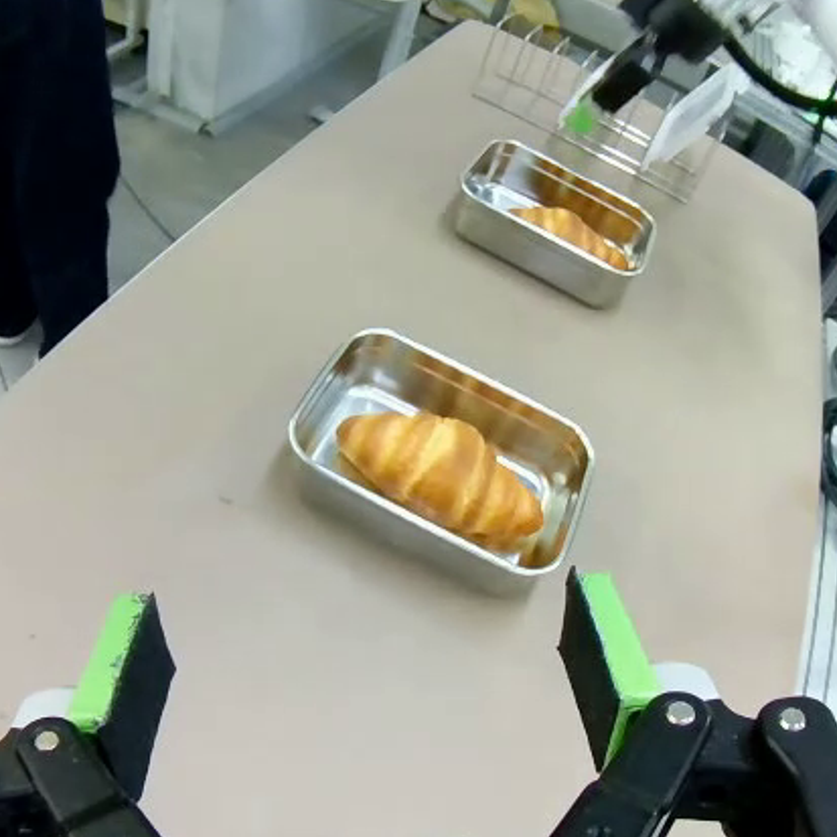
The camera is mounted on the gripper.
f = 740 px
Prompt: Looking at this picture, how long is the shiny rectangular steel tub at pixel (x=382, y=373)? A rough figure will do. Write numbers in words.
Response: One hundred ninety millimetres

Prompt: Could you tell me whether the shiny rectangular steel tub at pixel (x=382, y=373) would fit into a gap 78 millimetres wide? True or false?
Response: False

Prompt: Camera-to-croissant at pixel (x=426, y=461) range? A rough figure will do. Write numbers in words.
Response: Four hundred fifty-seven millimetres

